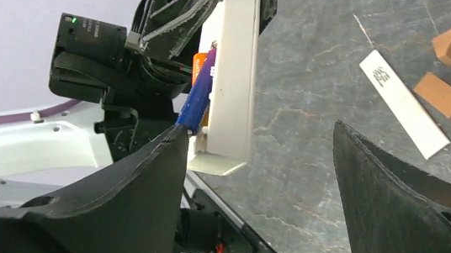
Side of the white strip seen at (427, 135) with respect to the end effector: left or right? right
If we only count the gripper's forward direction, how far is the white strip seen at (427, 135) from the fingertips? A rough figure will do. 0.11 m
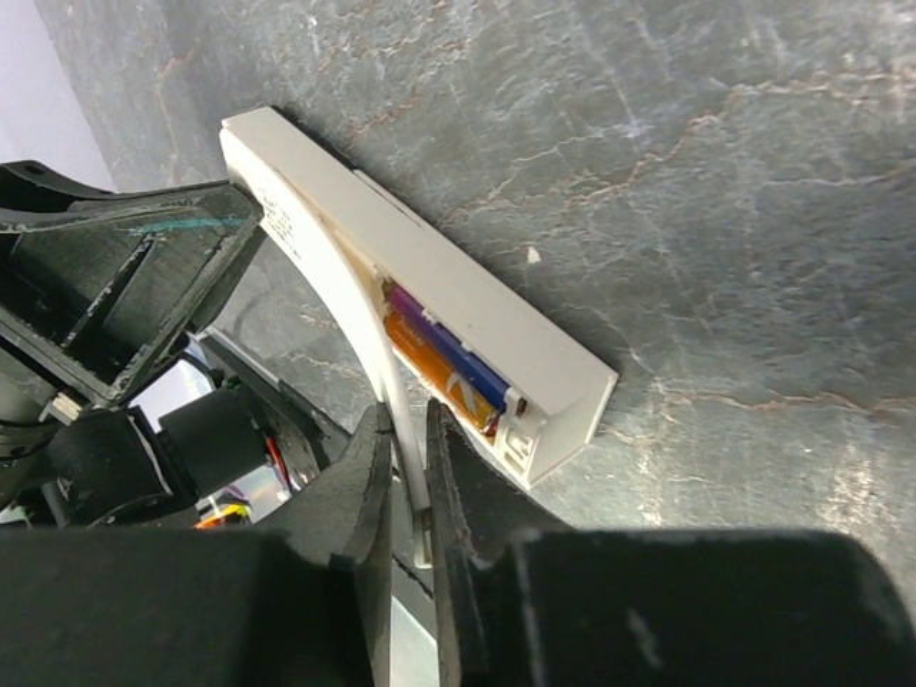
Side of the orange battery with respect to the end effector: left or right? right
